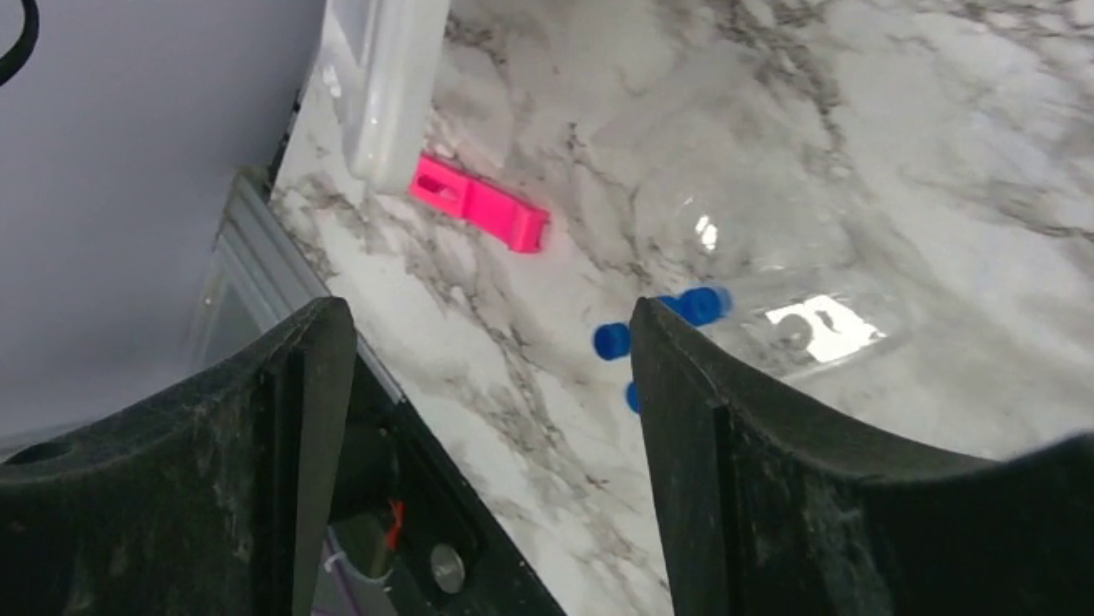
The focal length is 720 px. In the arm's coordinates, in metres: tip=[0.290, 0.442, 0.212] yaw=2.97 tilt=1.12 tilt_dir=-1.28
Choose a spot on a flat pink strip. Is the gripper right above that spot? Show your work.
Flat pink strip: at (477, 203)
Spot straight below the gripper: (834, 286)
Error right in the image ~ -0.195 m
Error up in the image ~ 0.045 m
Image right, in the arm's axes = (cos(yaw), sin(yaw)) = (cos(2.97), sin(2.97)) = (-0.985, 0.171)
Image up, in the arm's axes = (-sin(yaw), cos(yaw)) = (-0.171, -0.985)
Move = error right * image right + error up * image up = -0.195 * (-0.985, 0.171) + 0.045 * (-0.171, -0.985) = (0.184, -0.078) m
New position = tip + move = (0.290, 0.442) + (0.184, -0.078) = (0.474, 0.364) m
Distance to move = sqrt(0.184**2 + (-0.078)**2) = 0.200 m
Lined up (within 0.02 m)? 0.200 >= 0.02, so no
